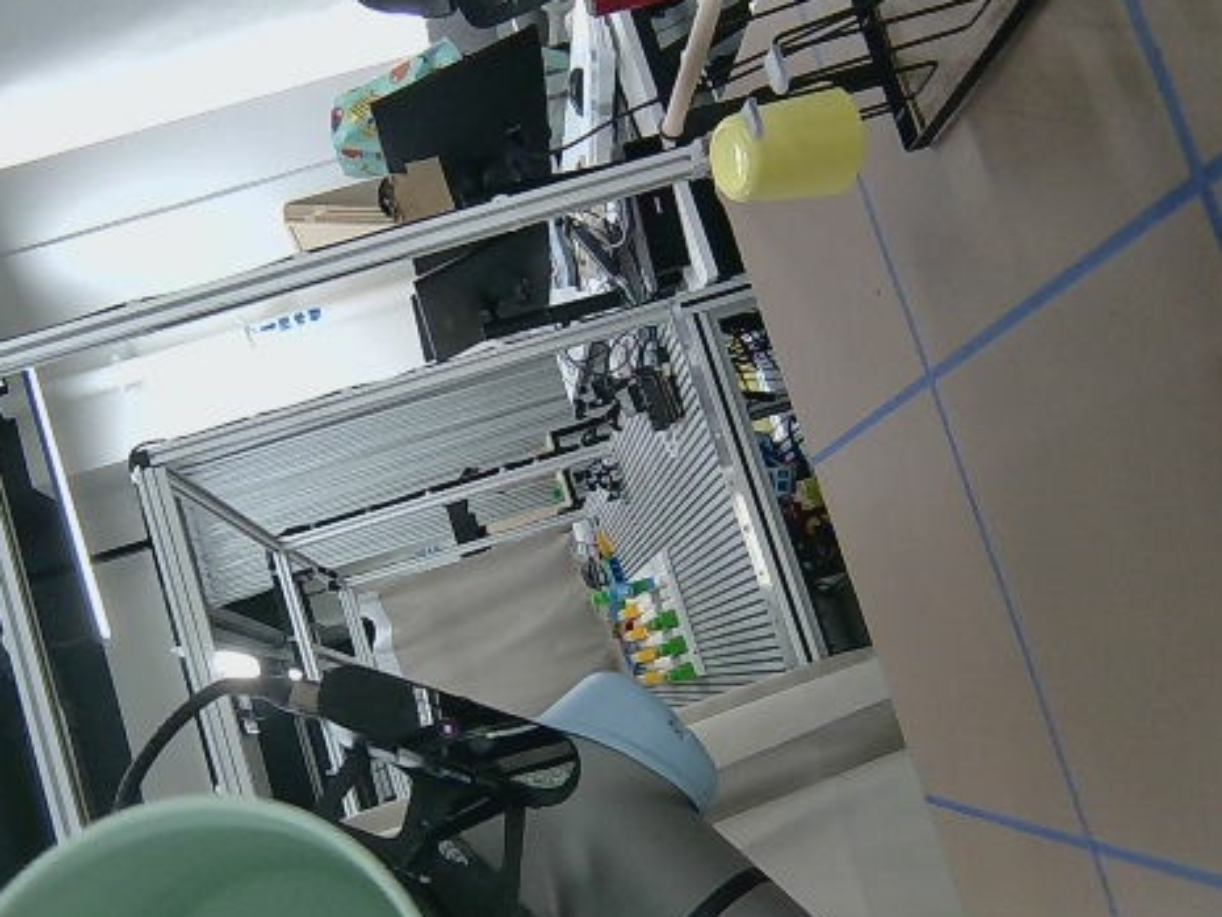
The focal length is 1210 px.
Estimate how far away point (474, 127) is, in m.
2.22
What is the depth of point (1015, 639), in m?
1.00
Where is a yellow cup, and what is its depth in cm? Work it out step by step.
Pixel: (797, 145)
Opposite edges: (709, 160), (862, 136)
Size in the image = √((862 − 709)² + (160 − 136)²) = 155 px
Actual size ≈ 10.3 cm
Distance = focal length × actual size / size in the image = 1210 × 10.3 / 155 = 80.4 cm
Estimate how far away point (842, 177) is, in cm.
83.6
